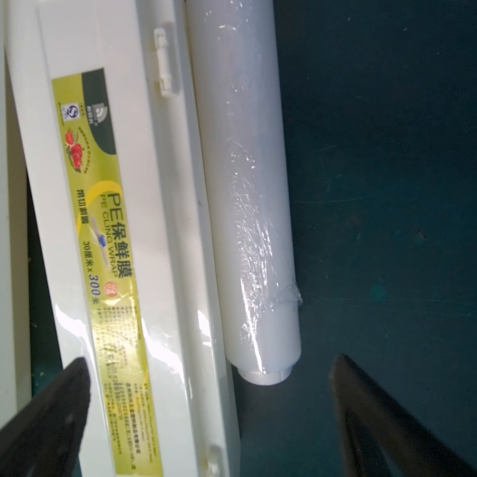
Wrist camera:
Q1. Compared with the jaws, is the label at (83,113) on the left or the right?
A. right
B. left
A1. B.

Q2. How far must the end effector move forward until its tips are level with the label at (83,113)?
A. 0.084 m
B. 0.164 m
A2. A.

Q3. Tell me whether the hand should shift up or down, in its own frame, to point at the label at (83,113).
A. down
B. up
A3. B.

